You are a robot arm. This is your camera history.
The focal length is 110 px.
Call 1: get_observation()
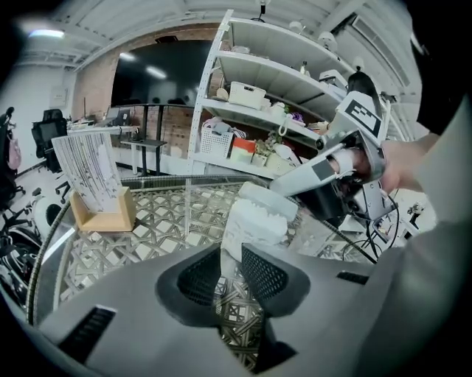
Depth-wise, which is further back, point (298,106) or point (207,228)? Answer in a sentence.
Out of point (298,106) and point (207,228), the one further from the camera is point (298,106).

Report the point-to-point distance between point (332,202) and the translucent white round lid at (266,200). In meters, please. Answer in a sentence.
As the crow flies, point (332,202) to the translucent white round lid at (266,200) is 0.097 m.

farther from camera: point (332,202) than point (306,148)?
no

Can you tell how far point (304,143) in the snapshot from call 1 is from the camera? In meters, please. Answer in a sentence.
Relative to the camera, point (304,143) in the snapshot from call 1 sits at a depth of 1.273 m.

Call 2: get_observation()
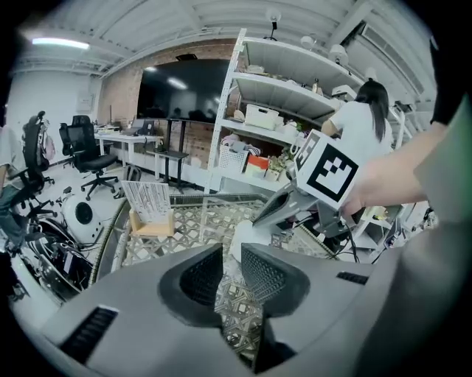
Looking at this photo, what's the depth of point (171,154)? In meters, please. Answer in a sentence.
In camera coordinates, point (171,154) has a depth of 1.168 m.

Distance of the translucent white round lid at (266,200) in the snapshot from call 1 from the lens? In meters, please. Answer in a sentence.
From the look of it, the translucent white round lid at (266,200) in the snapshot from call 1 is 0.121 m from the camera.

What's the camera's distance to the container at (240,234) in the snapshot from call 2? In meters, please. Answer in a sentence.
From where the picture was taken, the container at (240,234) in the snapshot from call 2 is about 0.218 m away.

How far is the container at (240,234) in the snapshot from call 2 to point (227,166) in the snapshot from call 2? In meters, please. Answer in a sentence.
The vector from the container at (240,234) in the snapshot from call 2 to point (227,166) in the snapshot from call 2 has a length of 0.839 m.

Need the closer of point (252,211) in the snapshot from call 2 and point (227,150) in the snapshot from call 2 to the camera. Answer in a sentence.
Comparing how far point (252,211) in the snapshot from call 2 and point (227,150) in the snapshot from call 2 are from the camera, the nearer is point (252,211) in the snapshot from call 2.

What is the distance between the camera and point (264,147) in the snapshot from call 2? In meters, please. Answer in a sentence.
Relative to the camera, point (264,147) in the snapshot from call 2 sits at a depth of 1.439 m.

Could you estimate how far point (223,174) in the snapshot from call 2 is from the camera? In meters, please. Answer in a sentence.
Point (223,174) in the snapshot from call 2 appears at a camera distance of 1.001 m.

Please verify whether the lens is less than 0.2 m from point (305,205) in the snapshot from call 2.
yes

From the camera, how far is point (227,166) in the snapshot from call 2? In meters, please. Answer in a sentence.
The estimated depth of point (227,166) in the snapshot from call 2 from the camera is 0.996 m.

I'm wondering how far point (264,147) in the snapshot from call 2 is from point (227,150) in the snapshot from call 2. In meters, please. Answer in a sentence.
The straight-line distance between point (227,150) in the snapshot from call 2 and point (264,147) in the snapshot from call 2 is 0.735 m.

